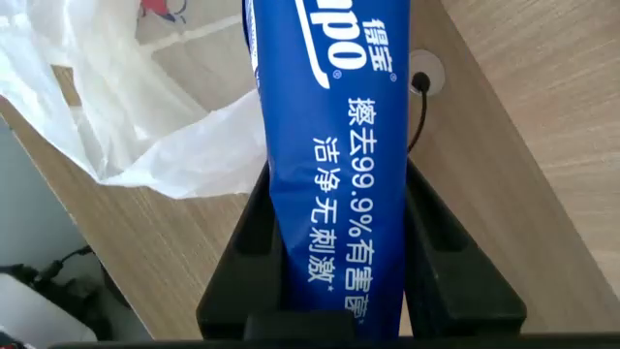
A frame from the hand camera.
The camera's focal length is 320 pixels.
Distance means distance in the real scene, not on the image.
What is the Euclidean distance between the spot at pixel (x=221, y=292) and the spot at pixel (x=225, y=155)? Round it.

approximately 0.18 meters

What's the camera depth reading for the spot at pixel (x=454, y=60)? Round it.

approximately 0.41 meters

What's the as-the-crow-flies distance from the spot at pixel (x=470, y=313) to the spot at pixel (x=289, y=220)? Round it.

approximately 0.05 meters

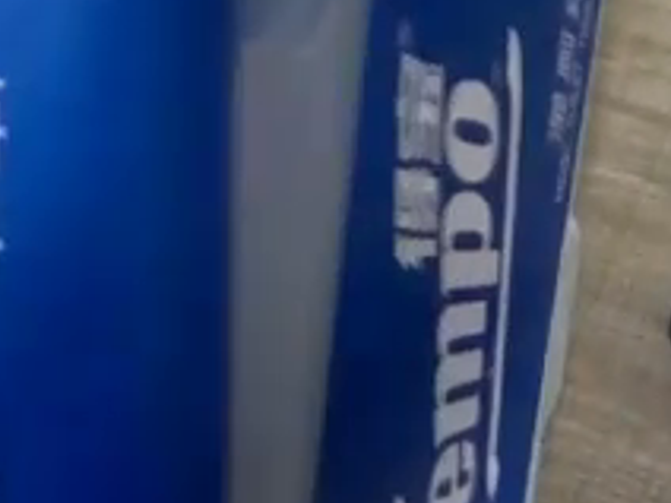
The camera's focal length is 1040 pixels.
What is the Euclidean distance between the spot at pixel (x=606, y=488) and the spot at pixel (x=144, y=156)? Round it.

approximately 0.11 meters

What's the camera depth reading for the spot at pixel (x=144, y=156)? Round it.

approximately 0.06 meters

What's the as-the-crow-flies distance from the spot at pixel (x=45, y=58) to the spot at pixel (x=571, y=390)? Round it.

approximately 0.11 meters

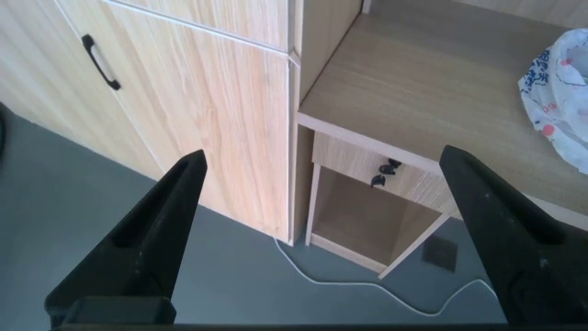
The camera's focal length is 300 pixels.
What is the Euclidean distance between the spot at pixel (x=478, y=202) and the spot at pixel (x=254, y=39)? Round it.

approximately 0.36 meters

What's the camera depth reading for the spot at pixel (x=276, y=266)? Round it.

approximately 1.04 meters

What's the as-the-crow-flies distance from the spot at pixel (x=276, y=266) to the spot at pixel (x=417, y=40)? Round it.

approximately 0.80 meters

